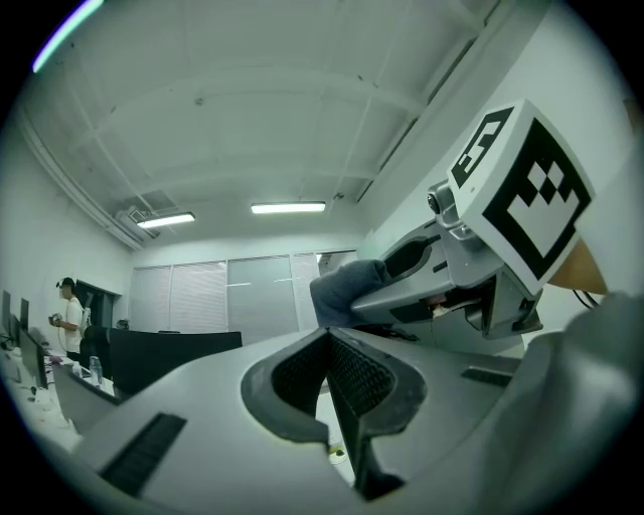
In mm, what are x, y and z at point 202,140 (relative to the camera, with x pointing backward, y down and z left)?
(-1542, -1653, 1774)

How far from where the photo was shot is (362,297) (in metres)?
0.13

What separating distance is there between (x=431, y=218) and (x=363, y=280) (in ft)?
6.88

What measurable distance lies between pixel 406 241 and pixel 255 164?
2812 mm

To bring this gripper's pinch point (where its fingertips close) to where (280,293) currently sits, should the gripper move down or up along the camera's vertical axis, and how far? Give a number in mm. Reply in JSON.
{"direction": "down", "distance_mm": 632}

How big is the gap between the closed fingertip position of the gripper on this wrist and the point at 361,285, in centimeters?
4.2

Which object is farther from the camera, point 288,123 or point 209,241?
point 209,241

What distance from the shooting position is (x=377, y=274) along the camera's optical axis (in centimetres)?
13.6

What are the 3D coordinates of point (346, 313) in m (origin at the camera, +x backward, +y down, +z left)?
(-0.144, 0.060, -0.022)

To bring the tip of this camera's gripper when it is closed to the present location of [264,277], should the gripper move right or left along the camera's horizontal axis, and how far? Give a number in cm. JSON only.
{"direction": "left", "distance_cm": 107.5}

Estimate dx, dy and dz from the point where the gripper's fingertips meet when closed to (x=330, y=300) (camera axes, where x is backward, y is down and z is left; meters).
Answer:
(-0.039, -0.006, 0.002)

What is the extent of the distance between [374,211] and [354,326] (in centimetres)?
332.5

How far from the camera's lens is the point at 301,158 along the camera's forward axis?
7.727 feet

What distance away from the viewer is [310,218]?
127.21 inches

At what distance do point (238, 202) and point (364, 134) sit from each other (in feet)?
9.28

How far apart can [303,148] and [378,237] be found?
2.09 m

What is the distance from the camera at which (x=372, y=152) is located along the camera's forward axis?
2449mm

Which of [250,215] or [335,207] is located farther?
[335,207]

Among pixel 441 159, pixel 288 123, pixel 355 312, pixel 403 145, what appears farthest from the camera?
pixel 403 145

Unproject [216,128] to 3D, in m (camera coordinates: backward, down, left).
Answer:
(-1.466, -1.730, 1.483)

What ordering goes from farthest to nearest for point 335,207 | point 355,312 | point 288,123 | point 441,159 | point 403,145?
point 335,207, point 403,145, point 288,123, point 441,159, point 355,312

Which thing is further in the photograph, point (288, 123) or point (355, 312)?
point (288, 123)

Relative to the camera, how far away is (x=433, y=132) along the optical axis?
1.52m

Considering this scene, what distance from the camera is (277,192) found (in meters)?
2.95

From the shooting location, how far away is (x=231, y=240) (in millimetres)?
2669

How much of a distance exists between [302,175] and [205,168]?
1.68 metres

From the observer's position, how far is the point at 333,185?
3.10 meters
